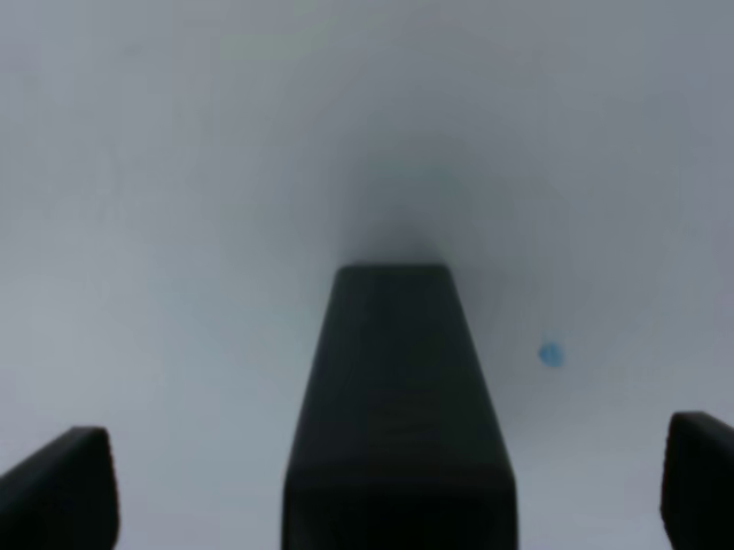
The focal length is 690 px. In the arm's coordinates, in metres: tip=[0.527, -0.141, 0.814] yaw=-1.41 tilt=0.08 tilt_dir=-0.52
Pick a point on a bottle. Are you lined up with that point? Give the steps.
Bottle: pixel (396, 391)
Going straight down, the gripper lands at: (393, 456)
Error right in the image ≈ 0.001 m
Error up in the image ≈ 0.010 m
Image right, in the arm's axes = (cos(yaw), sin(yaw)) = (cos(-1.41), sin(-1.41)) = (0.160, -0.987)
Image up, in the arm's axes = (-sin(yaw), cos(yaw)) = (0.987, 0.160)
Move = error right · image right + error up · image up = 0.001 · (0.160, -0.987) + 0.010 · (0.987, 0.160) = (0.010, 0.001) m
Goal = tip + move = (0.527, -0.141) + (0.010, 0.001) = (0.537, -0.140) m
Distance to move = √(0.010² + 0.001²) = 0.010 m
Lined up (within 0.02 m)? 0.010 < 0.02, so yes
